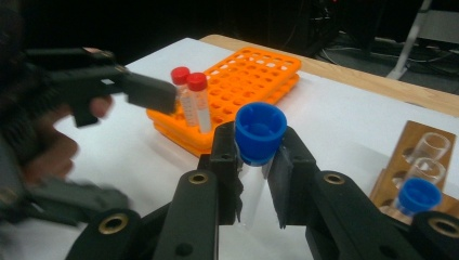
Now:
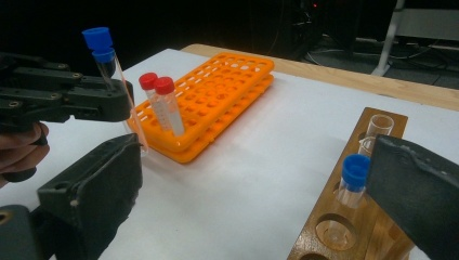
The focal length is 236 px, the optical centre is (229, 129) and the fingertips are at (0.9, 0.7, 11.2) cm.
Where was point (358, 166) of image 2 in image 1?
[418, 190]
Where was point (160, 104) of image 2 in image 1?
[190, 100]
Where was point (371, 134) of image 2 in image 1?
[424, 154]
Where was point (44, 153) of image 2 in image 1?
[74, 149]
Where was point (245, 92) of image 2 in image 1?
[272, 91]
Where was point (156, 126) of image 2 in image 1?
[181, 120]
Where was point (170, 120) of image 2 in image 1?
[198, 117]
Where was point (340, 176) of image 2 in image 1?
[394, 197]
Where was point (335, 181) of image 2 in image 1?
[382, 198]
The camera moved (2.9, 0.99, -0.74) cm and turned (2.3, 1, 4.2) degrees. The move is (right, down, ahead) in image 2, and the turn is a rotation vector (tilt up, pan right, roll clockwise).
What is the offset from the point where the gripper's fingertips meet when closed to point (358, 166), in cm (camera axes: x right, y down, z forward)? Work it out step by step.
Match in image 1: (418, 190)
Lens distortion: small
Corrected for the turn = (418, 190) rotated by (-2.3, -1, -4.2) degrees = (417, 185)
Parallax in x = 417 - 358 = 59 px
Pixels from centre = 417 - 229 = 188 px
Depth = (focal length * move right - pixels from centre * move ahead) / parallax = (236 * 2.9 - 188 * (-0.74)) / 59 = (684.4 - (-139.12)) / 59 = 823.52 / 59 = 14.0 cm
Right of the camera = (x - centre x) * depth / focal length = (358 - 229) * 14.0 / 236 = 7.7 cm
Down from the camera = (y - centre y) * depth / focal length = (166 - 129) * 14.0 / 236 = 2.2 cm
Offset = (right, down, depth) - fingertips = (7.7, 2.2, 14.0) - (0.9, 0.7, 11.2) = (6.8, 1.5, 2.8) cm
Would closing now pinch that exact spot? no
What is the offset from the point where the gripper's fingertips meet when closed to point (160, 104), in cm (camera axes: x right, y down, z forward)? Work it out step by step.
Match in image 1: (190, 100)
Lens distortion: small
Corrected for the turn = (190, 100) rotated by (-2.3, -1, -4.2) degrees = (184, 113)
Parallax in x = 184 - 160 = 24 px
Pixels from centre = 184 - 229 = -45 px
Depth = (focal length * move right - pixels from centre * move ahead) / parallax = (236 * 2.9 - (-45) * (-0.74)) / 24 = (684.4 - 33.3) / 24 = 651.1 / 24 = 27.1 cm
Right of the camera = (x - centre x) * depth / focal length = (160 - 229) * 27.1 / 236 = -7.9 cm
Down from the camera = (y - centre y) * depth / focal length = (104 - 129) * 27.1 / 236 = -2.9 cm
Offset = (right, down, depth) - fingertips = (-7.9, -2.9, 27.1) - (0.9, 0.7, 11.2) = (-8.8, -3.6, 15.9) cm
Would closing now pinch that exact spot? no
